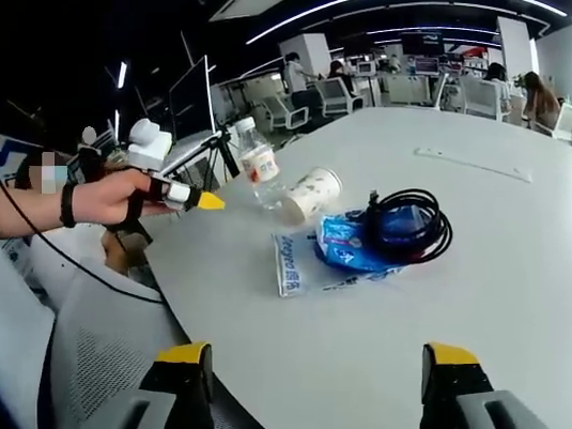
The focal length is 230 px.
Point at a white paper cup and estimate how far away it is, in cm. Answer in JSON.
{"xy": [320, 187], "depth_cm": 33.6}
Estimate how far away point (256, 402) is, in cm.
17.1
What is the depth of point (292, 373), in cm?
18.8
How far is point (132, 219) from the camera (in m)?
0.269
